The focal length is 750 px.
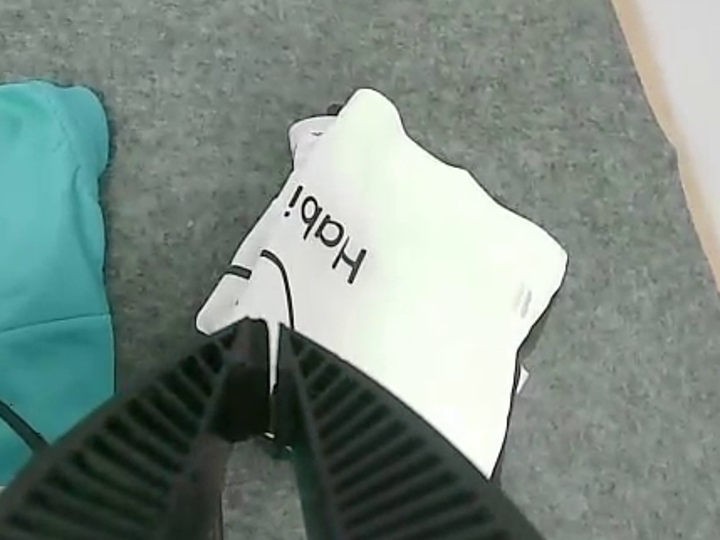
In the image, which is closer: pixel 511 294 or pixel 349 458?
pixel 349 458

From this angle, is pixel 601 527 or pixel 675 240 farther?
pixel 675 240

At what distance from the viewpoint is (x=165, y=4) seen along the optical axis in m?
0.398

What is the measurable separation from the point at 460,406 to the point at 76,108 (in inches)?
8.75

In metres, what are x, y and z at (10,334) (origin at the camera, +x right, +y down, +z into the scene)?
(-0.149, 0.028, 0.320)

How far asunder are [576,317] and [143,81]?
0.272 metres

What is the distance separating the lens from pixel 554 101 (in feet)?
1.583

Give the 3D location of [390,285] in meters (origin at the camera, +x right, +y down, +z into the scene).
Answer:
(0.014, 0.007, 0.353)

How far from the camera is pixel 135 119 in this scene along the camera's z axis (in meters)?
0.372

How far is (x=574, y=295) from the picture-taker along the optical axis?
44.5 centimetres

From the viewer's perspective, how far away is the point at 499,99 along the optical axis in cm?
46.6

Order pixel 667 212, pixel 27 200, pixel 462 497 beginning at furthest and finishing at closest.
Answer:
pixel 667 212 > pixel 27 200 > pixel 462 497

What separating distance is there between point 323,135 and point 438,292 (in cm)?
9.3

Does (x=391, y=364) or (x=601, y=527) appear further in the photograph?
(x=601, y=527)

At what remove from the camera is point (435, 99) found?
448 millimetres

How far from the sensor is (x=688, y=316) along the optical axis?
0.473m

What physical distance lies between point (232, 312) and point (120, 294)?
6.0 centimetres

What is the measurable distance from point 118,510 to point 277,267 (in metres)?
0.239

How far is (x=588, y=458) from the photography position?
1.369 feet

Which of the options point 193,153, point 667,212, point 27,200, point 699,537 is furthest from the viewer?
point 667,212

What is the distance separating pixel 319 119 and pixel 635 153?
0.229 m

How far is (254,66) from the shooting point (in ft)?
1.338

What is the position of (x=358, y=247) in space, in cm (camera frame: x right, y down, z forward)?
(-0.1, -1.1, 35.1)
